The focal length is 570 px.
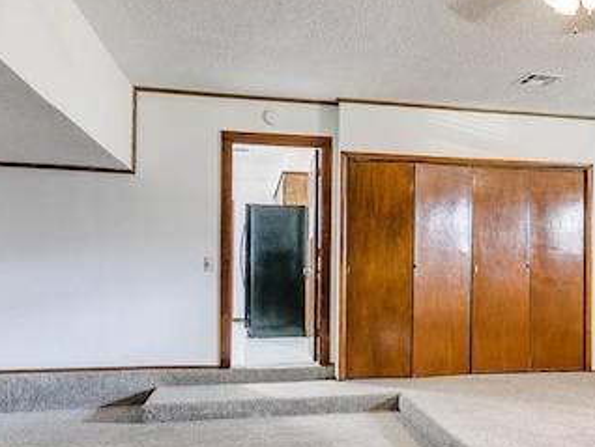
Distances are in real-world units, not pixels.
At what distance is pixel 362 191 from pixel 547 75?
1801mm

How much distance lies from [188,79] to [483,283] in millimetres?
3069

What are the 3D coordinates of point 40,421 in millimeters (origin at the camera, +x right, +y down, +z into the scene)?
(-1857, 1483, 4504)

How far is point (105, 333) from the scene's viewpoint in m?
5.06

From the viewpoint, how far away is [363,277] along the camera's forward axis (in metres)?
5.02

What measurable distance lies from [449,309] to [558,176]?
170cm

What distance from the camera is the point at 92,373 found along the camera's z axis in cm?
495

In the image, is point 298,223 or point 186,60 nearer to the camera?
point 186,60

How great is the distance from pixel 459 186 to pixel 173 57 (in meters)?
2.60

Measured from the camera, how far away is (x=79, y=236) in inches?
202

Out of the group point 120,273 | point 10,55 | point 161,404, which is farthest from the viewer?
point 120,273

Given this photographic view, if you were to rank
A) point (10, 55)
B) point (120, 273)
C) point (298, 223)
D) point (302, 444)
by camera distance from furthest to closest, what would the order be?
point (298, 223) → point (120, 273) → point (302, 444) → point (10, 55)

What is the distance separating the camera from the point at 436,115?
5257 mm

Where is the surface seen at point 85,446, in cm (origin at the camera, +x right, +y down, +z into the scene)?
(-131, 142, 380)

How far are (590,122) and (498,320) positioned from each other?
2.16 meters

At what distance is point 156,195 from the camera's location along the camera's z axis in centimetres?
520

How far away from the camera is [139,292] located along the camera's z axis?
5107 millimetres

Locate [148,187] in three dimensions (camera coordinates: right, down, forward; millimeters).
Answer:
(-1212, -279, 5197)

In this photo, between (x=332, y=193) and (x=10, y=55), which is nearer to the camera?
(x=10, y=55)

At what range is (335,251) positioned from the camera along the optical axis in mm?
5079

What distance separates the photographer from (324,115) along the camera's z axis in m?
5.31

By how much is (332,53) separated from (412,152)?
1430 millimetres
